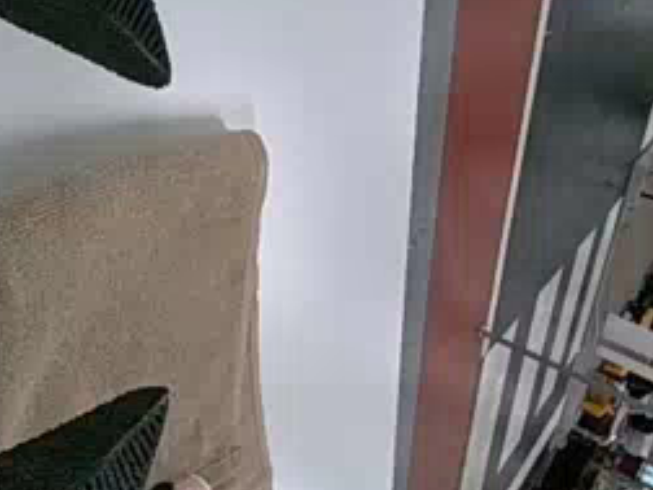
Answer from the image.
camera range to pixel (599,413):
8.3 m
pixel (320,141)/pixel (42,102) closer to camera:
pixel (42,102)
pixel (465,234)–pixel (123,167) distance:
2.7 m
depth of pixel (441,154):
2.3 m
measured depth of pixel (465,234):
2.9 m
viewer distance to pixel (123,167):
0.3 m
